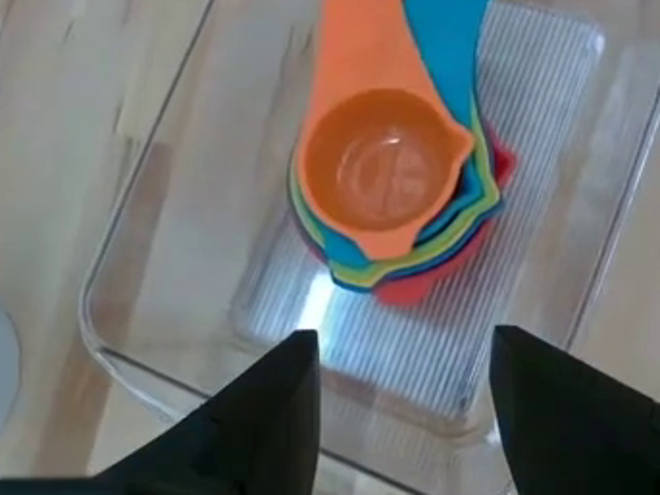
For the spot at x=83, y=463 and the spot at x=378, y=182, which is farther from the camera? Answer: The spot at x=83, y=463.
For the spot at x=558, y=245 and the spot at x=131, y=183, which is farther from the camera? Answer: The spot at x=131, y=183.
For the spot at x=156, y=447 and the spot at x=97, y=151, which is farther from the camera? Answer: The spot at x=97, y=151.
